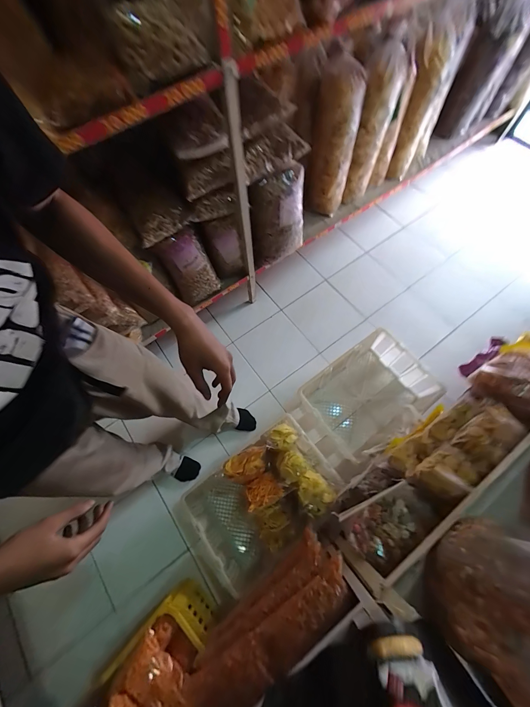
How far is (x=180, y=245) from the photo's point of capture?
0.925m

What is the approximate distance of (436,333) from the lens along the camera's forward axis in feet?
4.163

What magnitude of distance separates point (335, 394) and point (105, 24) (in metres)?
1.216

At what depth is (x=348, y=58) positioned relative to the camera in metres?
0.744

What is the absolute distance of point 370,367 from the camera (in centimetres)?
124.0

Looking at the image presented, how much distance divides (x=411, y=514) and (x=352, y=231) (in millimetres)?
1322

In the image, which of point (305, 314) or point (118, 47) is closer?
point (118, 47)

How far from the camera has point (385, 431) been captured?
111.1cm

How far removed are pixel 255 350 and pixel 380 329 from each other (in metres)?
0.558

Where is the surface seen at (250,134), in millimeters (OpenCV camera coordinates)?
(-41, -617, 769)

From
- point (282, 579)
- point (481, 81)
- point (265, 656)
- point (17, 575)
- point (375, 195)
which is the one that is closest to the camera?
point (17, 575)

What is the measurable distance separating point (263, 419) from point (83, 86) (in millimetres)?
1081

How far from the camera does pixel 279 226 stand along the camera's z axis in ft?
3.361

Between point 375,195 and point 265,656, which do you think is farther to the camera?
point 375,195

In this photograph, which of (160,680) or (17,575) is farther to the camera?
(160,680)

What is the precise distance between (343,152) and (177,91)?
69.2 cm

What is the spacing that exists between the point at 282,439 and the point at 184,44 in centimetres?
100.0

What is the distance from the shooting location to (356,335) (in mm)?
1291

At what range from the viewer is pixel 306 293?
138.2 cm

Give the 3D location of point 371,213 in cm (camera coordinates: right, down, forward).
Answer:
(53.8, -70.2, 138.1)

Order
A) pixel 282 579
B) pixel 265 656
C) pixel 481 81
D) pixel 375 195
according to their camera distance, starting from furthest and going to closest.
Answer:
1. pixel 375 195
2. pixel 481 81
3. pixel 282 579
4. pixel 265 656

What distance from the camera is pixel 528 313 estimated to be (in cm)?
120.0

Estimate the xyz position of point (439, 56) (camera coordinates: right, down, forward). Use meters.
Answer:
(0.524, -0.893, 0.813)
